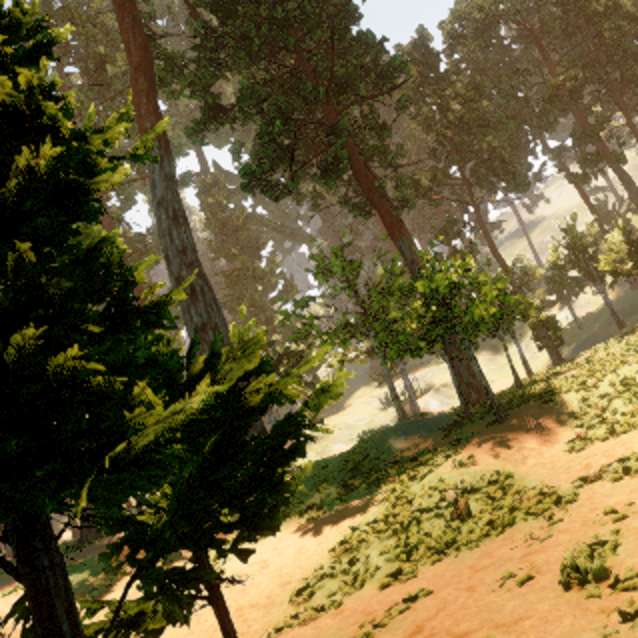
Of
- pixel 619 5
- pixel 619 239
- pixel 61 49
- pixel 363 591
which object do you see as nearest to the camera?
pixel 363 591

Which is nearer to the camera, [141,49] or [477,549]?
[477,549]

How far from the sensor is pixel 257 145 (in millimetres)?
34858

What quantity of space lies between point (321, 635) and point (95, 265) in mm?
8853

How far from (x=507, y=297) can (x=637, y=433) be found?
543 cm

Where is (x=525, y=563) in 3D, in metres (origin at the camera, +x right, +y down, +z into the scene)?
(3.39, 3.85, 10.82)

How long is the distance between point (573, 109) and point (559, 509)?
1328 inches

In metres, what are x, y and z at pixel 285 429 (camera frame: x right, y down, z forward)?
(-0.25, 0.93, 6.17)

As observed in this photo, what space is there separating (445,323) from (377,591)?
320 inches

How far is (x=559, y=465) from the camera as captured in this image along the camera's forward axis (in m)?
15.4

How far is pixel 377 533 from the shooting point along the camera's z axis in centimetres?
1567

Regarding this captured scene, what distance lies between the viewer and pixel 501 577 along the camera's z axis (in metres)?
10.8

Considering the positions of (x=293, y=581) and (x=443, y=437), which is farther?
(x=443, y=437)

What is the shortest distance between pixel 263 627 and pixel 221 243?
46758 mm

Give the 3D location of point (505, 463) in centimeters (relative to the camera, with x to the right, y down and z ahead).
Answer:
(474, 351, 1641)

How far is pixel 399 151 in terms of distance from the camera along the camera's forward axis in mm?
38550

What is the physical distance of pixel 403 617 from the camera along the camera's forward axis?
11319mm

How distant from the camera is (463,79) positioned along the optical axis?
4671 centimetres

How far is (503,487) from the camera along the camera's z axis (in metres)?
15.3

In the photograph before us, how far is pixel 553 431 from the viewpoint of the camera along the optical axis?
57.3 feet

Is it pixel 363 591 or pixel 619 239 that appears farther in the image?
pixel 619 239

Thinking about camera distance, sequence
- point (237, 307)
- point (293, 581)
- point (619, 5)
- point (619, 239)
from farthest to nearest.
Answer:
point (237, 307) > point (619, 5) > point (619, 239) > point (293, 581)

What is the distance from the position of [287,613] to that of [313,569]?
129cm
